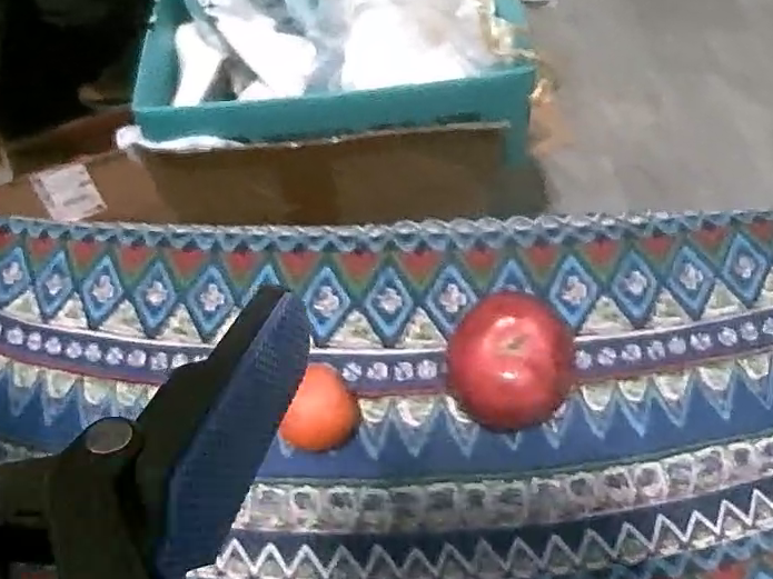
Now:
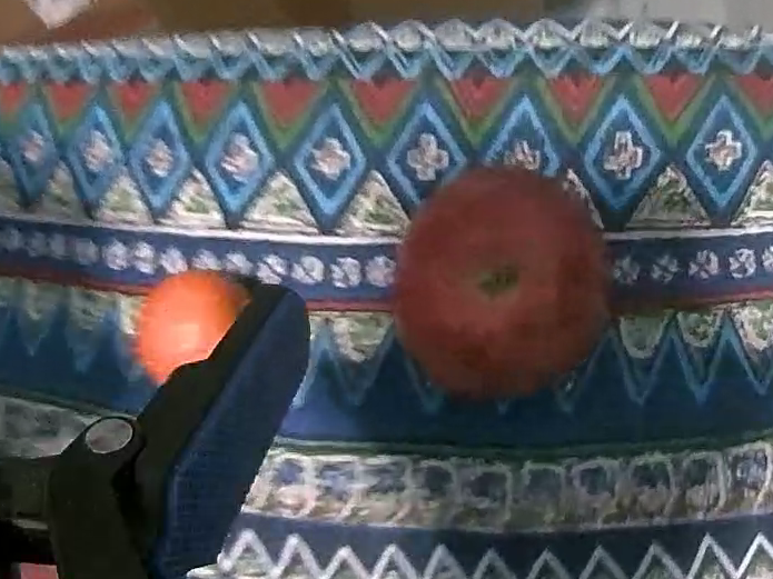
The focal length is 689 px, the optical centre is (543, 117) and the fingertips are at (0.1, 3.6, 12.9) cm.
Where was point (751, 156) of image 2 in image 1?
[653, 285]
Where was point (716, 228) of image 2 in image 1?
[637, 330]
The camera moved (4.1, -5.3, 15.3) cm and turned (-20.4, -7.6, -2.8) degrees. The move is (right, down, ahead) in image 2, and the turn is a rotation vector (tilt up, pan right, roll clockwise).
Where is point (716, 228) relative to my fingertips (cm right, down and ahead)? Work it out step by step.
In image 1: (637, 330)
Lens distortion: too large to triangulate
Estimated depth ≈ 24.4 cm
Right of the camera ≈ 6.3 cm
Down from the camera ≈ 4.1 cm
Offset = (right, down, depth) − fingertips = (6.3, 4.1, 24.4) − (0.1, 3.6, 12.9) = (6.2, 0.5, 11.5) cm
Is that point where the fingertips would close? no
